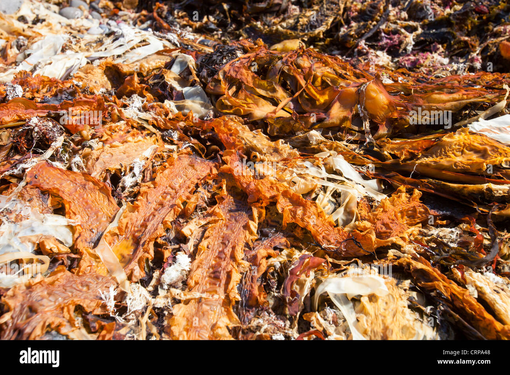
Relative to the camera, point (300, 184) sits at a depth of 78.0 centimetres.
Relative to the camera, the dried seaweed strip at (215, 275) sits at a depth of 62.4 centimetres.
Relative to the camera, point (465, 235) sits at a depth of 72.7 centimetres.
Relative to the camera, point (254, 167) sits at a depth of 82.1 centimetres.
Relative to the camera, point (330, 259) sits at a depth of 67.7 centimetres.
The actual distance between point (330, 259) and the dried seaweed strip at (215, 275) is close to 22.6 centimetres.
